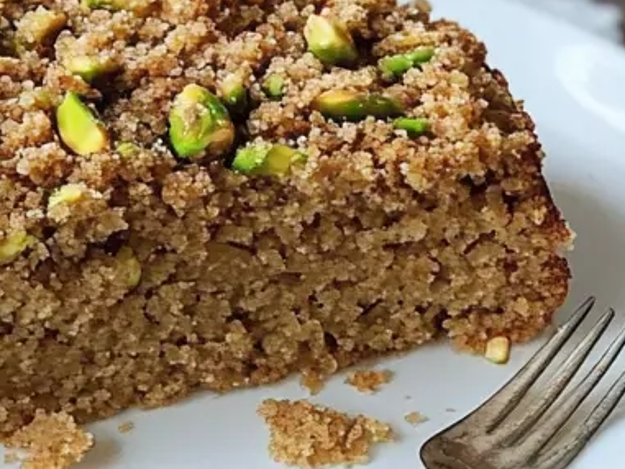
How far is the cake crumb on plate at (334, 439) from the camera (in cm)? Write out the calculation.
Edge pixels: (258, 412), (393, 438)
True span: about 2.5 cm
Apparent span = sqrt((393 - 258)^2 + (438 - 412)^2) = 137 px
Focal length: about 2040 px
Depth = focal length * true span / apparent span = 2040 * 2.5 / 137 = 37.2 cm
